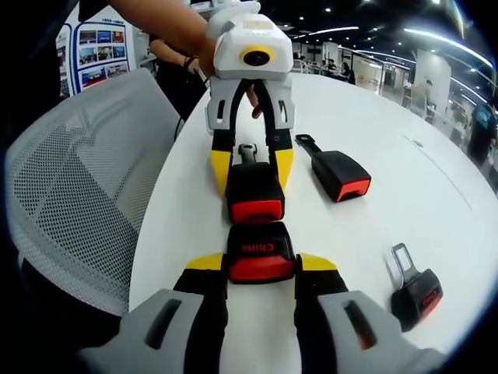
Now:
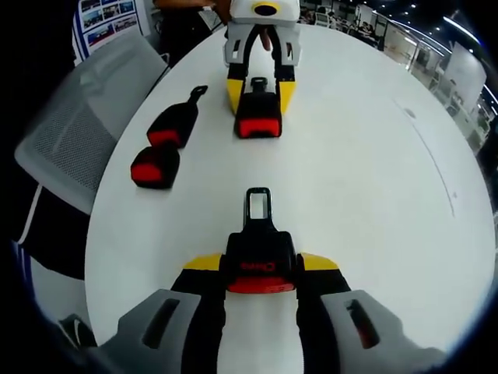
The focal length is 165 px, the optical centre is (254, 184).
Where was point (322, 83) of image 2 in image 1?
[352, 133]
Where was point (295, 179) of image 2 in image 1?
[391, 228]
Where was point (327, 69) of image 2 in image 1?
[345, 118]
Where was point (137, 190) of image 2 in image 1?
hidden
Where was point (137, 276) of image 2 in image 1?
out of view
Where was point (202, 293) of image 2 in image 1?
on the gripper
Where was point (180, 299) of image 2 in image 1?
on the gripper
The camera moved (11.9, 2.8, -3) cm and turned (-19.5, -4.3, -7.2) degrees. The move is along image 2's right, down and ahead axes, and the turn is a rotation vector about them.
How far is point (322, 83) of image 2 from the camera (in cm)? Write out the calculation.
In image 1: (352, 133)
Lens distortion: too large to triangulate
Depth by eye ≈ 27.2 cm
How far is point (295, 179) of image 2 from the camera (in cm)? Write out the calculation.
In image 1: (391, 228)
Lens distortion: too large to triangulate
Depth by eye ≈ 16.6 cm
